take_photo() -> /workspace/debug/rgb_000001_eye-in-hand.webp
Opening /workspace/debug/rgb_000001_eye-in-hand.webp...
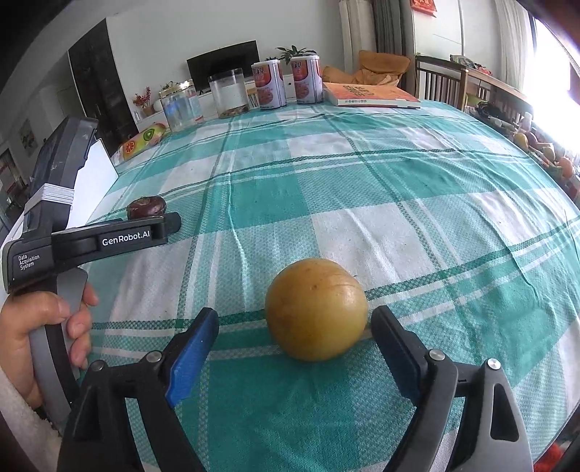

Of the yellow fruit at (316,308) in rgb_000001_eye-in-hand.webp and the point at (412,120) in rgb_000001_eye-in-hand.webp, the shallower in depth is the yellow fruit at (316,308) in rgb_000001_eye-in-hand.webp.
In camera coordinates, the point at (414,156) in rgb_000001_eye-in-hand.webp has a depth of 231 mm.
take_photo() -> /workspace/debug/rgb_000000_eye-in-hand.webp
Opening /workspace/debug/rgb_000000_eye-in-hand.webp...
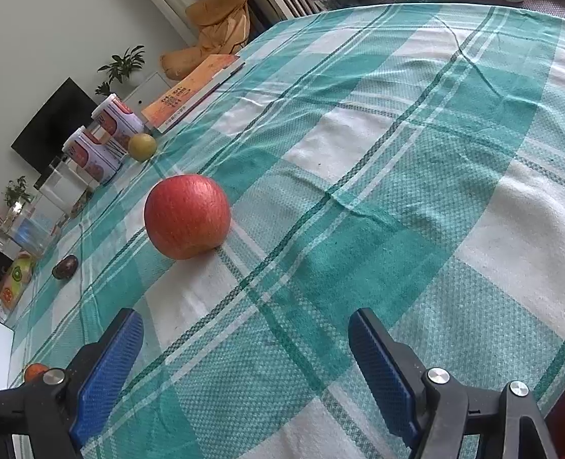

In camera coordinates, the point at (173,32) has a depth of 2417 mm.
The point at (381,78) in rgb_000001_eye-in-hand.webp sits 1413 mm from the camera.
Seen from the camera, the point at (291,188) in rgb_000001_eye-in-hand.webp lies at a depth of 208 mm.
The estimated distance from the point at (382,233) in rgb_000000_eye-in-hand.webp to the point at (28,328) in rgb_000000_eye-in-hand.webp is 549 mm.
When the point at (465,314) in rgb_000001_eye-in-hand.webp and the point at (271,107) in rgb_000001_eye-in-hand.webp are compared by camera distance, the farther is the point at (271,107) in rgb_000001_eye-in-hand.webp.
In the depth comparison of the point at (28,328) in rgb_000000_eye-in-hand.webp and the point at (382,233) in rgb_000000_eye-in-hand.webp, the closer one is the point at (382,233) in rgb_000000_eye-in-hand.webp.
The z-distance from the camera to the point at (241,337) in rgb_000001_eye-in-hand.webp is 118 mm.
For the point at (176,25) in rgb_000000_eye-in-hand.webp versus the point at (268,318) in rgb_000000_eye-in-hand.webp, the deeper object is the point at (176,25) in rgb_000000_eye-in-hand.webp.
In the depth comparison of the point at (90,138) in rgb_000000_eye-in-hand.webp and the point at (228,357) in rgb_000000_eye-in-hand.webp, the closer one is the point at (228,357) in rgb_000000_eye-in-hand.webp.
